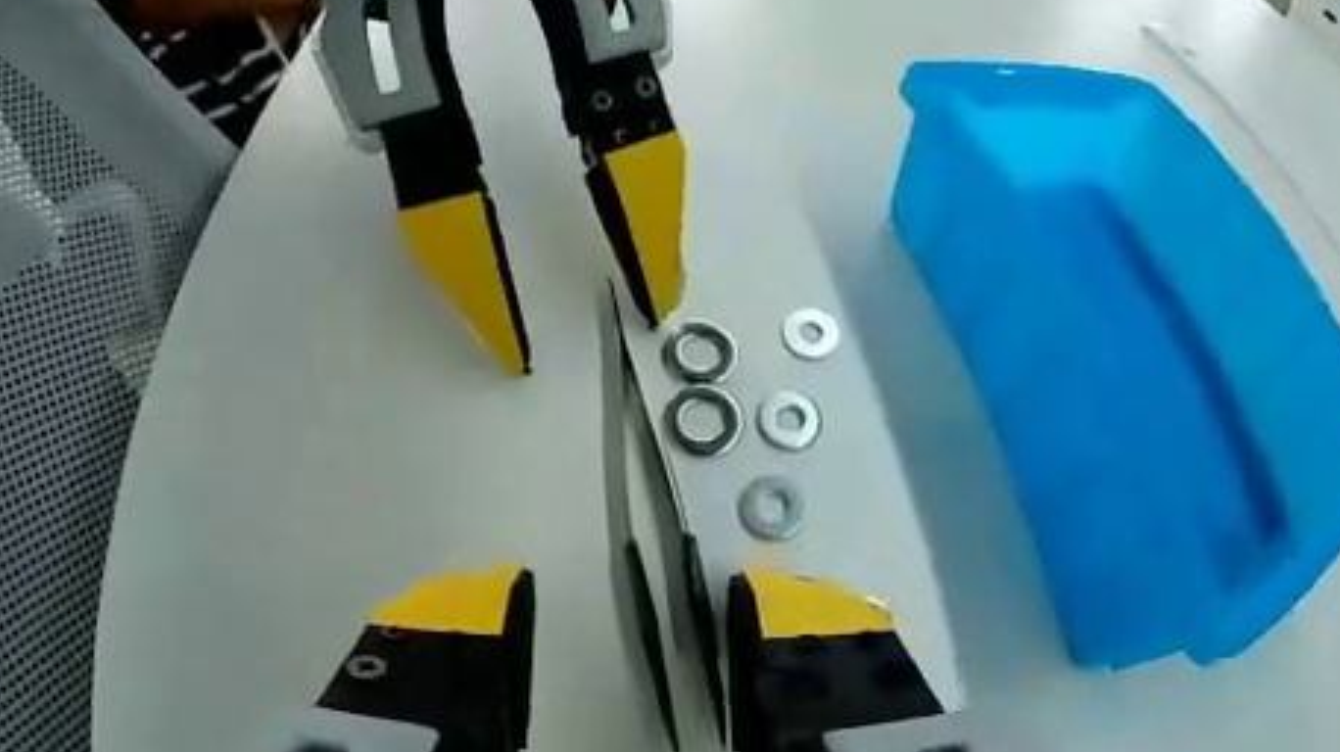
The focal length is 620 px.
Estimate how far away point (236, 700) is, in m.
0.10
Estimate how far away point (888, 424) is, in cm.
14.4
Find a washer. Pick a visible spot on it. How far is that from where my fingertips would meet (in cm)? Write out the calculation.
Where the fingertips would meet: pixel (653, 577), depth ≈ 12.5 cm
Washer: pixel (712, 400), depth ≈ 15.2 cm
Forward = object depth - fingertip depth = 15.2 - 12.5 = 2.7 cm
Right of the fingertips ≈ 1.5 cm
Down from the fingertips ≈ -3.5 cm
Straight-line distance = √(forward² + right² + down²) = √(2.7² + 1.5² + (-3.5)²) = 4.7 cm
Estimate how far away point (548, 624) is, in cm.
11.8
